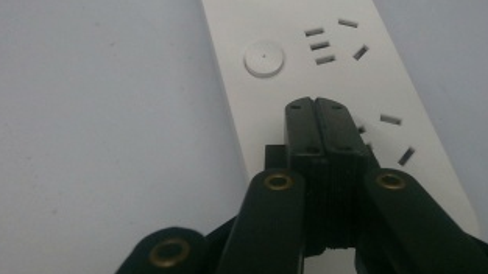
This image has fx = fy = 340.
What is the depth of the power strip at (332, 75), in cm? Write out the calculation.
Real size ≈ 6.7 cm
Edge pixels: (234, 122), (393, 46)
Size in the image = √((393 - 234)² + (122 - 46)²) = 176 px
Distance = focal length · real size / size in the image = 340 · 6.7 / 176 = 12.9 cm
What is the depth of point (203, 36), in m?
0.164
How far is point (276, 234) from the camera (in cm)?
5.7
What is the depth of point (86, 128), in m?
0.144
